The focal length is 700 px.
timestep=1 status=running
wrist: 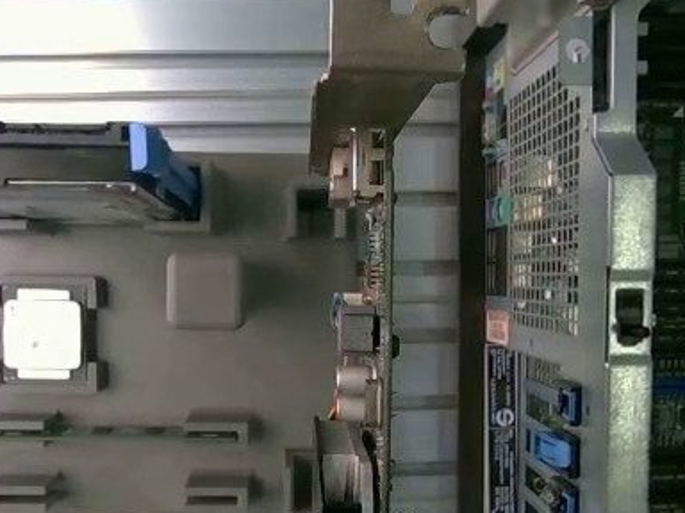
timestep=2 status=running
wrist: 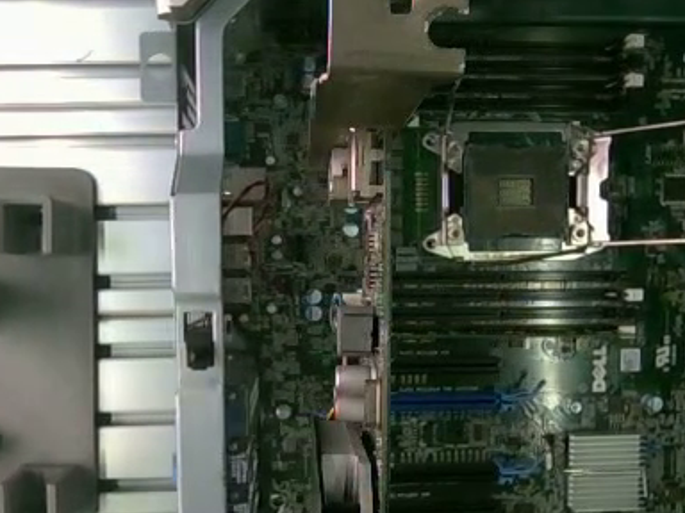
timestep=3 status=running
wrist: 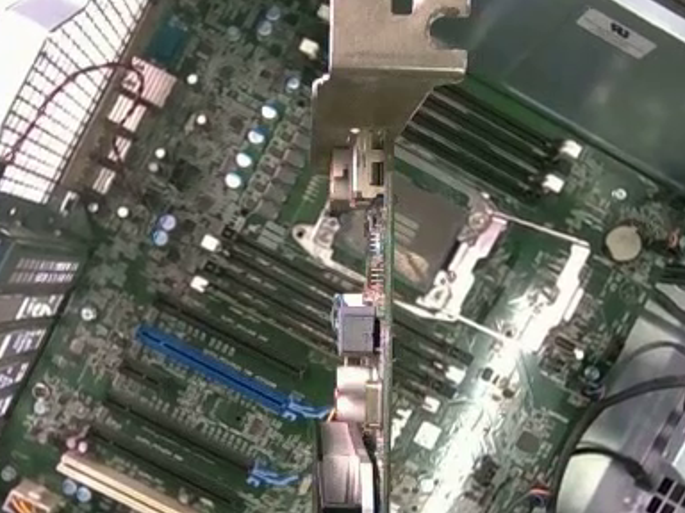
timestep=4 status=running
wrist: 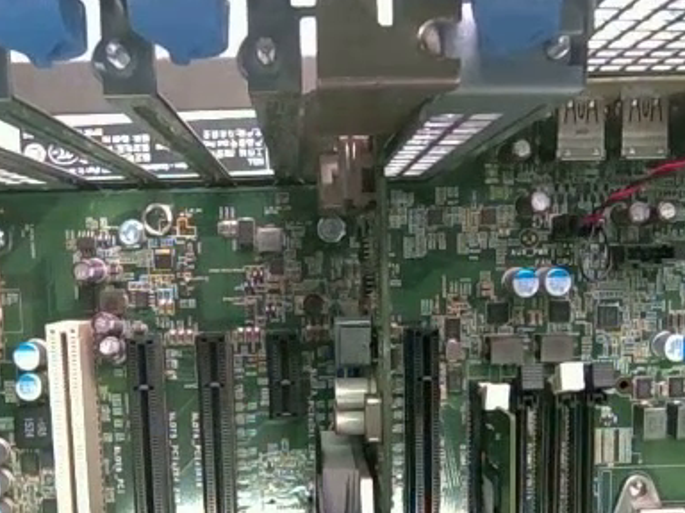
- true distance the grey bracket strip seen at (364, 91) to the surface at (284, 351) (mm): 113
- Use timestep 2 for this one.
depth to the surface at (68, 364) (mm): 391
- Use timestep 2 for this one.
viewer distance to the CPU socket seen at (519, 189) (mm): 395
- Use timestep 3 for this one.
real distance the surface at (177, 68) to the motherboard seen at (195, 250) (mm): 97
